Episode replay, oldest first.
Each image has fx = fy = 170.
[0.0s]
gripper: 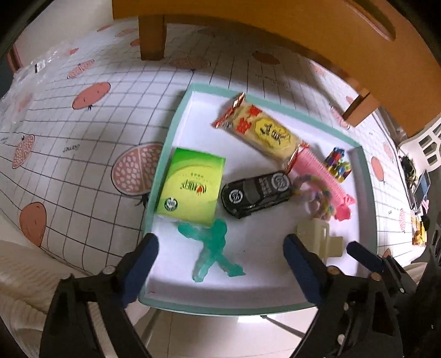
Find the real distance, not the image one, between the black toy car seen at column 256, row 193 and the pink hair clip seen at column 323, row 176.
9.6 cm
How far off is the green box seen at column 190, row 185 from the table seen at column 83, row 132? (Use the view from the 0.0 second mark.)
17.4 cm
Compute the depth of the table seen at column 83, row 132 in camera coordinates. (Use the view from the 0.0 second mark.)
16.0 cm
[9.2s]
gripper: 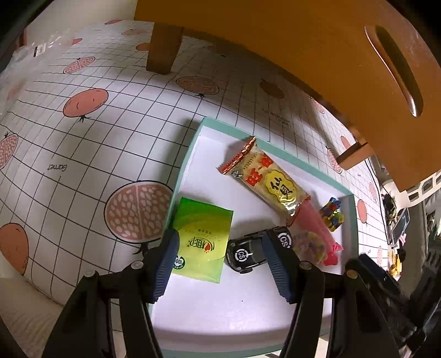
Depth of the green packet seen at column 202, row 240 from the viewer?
12.6 cm
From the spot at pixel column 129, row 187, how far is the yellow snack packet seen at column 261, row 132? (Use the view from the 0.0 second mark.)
14.8 cm
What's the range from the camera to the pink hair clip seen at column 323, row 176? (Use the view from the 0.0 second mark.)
17.4 cm
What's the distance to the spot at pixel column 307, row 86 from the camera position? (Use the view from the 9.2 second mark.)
19.2 cm
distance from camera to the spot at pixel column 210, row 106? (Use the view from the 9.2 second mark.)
22.4 cm
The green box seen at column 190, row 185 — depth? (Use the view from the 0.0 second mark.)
13.9 cm
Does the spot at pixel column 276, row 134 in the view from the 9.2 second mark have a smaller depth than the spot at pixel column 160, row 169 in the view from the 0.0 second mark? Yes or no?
no
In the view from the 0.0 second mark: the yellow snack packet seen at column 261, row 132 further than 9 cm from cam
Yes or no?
yes
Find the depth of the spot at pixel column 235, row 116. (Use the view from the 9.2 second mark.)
23.5 cm
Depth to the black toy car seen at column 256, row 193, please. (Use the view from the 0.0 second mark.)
14.6 cm
